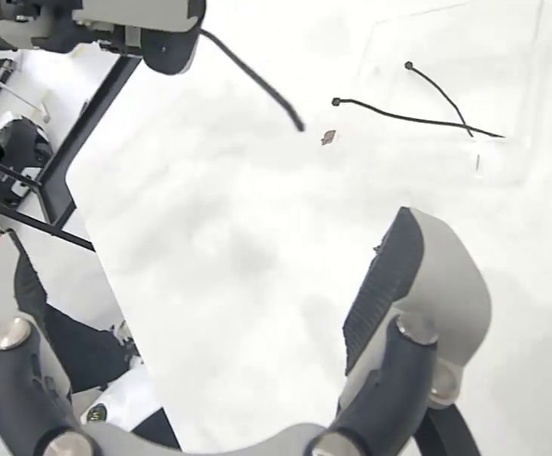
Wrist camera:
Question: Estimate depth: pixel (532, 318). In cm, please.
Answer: Maybe 19.1 cm.

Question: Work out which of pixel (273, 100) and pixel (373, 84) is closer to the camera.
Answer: Closer: pixel (373, 84)

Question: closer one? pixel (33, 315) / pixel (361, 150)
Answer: Pixel (33, 315), it seems.

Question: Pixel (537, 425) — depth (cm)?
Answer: Roughly 17.7 cm.

